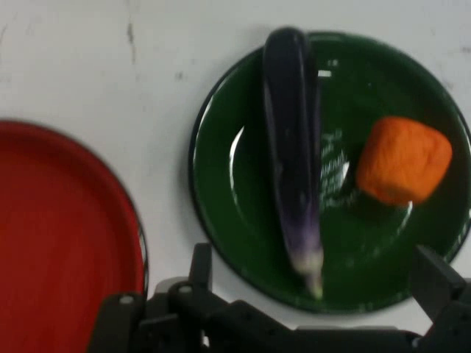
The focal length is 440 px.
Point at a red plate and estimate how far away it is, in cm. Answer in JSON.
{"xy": [59, 235], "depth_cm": 34.9}
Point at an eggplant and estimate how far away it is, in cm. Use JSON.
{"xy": [294, 161], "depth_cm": 31.5}
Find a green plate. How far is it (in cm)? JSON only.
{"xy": [221, 184], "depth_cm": 35.6}
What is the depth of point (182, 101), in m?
0.387
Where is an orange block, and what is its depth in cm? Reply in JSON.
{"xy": [402, 159], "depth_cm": 31.3}
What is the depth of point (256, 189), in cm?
36.1
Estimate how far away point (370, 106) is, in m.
0.382
